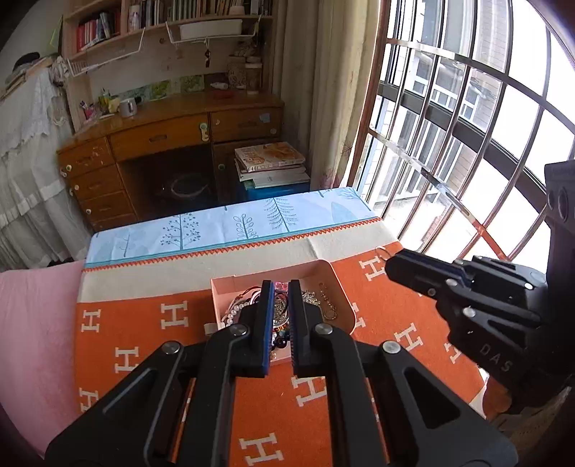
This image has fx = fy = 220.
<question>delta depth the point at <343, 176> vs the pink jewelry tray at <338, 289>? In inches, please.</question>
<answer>15.3</answer>
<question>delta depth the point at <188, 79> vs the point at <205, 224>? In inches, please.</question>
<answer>26.1</answer>
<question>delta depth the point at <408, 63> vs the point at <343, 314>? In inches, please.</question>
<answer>8.0</answer>
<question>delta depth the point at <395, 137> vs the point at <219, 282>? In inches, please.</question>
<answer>15.6</answer>
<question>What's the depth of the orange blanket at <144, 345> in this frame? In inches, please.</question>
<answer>9.6</answer>
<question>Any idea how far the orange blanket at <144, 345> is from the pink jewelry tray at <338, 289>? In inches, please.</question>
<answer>11.9</answer>
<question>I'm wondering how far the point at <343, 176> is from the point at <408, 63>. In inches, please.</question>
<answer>18.9</answer>
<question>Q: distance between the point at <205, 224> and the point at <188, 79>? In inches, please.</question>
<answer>47.9</answer>
